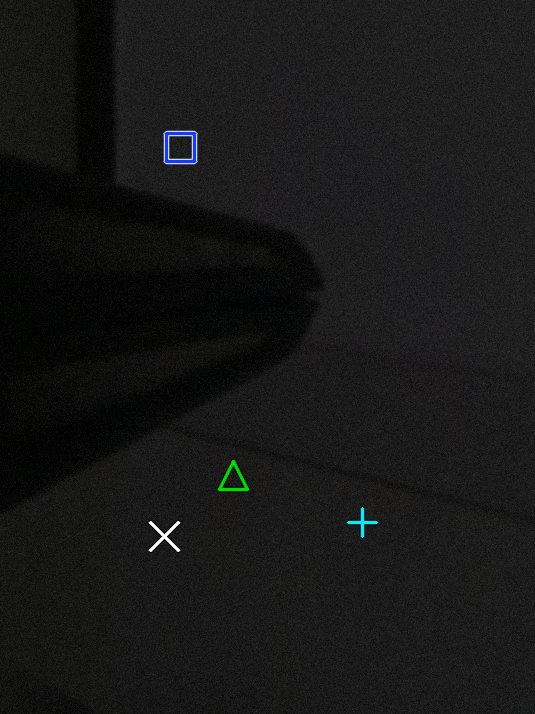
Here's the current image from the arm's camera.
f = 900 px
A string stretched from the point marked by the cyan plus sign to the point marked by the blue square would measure 61.2 cm.
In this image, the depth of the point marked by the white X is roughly 66.5 cm.
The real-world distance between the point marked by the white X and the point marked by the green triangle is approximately 9.7 cm.
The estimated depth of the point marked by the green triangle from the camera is 60.0 cm.
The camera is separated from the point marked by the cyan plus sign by 53.1 cm.
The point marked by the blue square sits 102.0 cm from the camera.
